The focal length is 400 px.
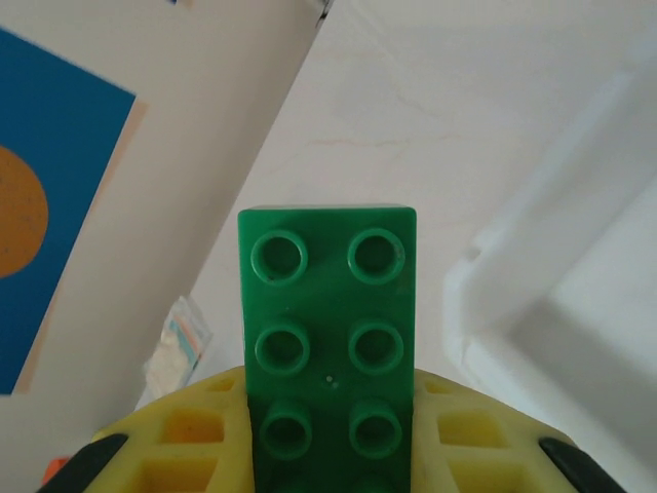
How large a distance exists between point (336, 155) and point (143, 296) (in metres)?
0.355

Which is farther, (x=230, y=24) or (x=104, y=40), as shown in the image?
(x=230, y=24)

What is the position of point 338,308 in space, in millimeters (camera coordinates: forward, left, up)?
(72, -2, -11)

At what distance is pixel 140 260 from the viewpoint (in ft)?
1.757

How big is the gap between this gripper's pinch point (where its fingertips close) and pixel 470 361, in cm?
12.6

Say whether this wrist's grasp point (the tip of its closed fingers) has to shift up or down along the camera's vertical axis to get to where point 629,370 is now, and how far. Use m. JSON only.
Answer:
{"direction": "down", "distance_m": 0.023}

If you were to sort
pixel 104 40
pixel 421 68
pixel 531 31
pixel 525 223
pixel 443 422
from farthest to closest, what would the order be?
pixel 104 40
pixel 421 68
pixel 531 31
pixel 525 223
pixel 443 422

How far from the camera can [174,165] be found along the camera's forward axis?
0.512 m

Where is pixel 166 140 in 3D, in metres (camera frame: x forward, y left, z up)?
(0.496, 0.197, 0.131)

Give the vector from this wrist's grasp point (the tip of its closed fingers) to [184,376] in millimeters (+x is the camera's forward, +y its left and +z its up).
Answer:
(371, 166, -116)

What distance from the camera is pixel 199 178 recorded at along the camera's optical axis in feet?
1.764

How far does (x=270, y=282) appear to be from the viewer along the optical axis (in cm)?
6.9

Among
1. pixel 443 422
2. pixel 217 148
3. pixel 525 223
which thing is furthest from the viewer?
pixel 217 148

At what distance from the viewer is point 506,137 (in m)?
0.259

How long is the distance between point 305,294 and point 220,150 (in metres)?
0.505

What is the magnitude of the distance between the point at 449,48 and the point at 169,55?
0.319 m

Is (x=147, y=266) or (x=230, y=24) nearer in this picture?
(x=230, y=24)

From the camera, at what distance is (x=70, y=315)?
1.679ft

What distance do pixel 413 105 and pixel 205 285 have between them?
1.037ft

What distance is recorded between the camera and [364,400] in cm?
7.4

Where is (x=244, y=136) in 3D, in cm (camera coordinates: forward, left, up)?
(54.9, 11.1, 15.1)

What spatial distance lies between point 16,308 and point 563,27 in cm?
60.1

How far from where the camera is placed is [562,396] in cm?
19.6

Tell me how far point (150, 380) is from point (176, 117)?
324 mm

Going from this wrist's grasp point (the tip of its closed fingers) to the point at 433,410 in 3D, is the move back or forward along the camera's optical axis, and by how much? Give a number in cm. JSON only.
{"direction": "back", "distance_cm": 2.3}

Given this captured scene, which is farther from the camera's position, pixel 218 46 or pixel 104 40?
pixel 218 46

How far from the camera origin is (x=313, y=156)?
0.404 m
